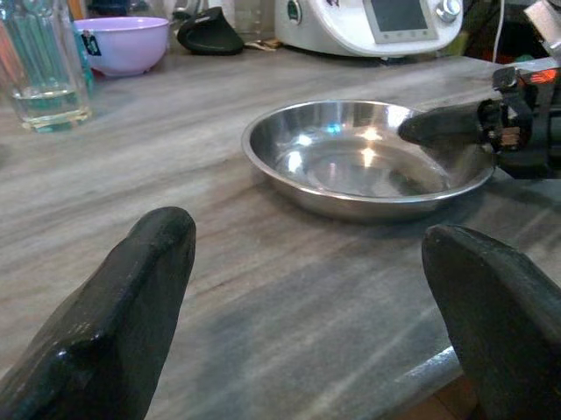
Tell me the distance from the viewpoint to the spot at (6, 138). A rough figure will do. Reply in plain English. Roughly 30 centimetres from the viewpoint.
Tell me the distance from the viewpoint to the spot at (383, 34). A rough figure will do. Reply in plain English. Roughly 50 centimetres from the viewpoint.
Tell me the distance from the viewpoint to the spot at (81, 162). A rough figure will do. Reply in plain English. Roughly 26 centimetres from the viewpoint.
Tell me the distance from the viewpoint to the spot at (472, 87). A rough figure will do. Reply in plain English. Roughly 42 centimetres from the viewpoint.
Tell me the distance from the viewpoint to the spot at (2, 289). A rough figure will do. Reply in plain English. Roughly 16 centimetres from the viewpoint.
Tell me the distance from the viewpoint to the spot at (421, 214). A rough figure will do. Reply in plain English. Roughly 19 centimetres from the viewpoint.
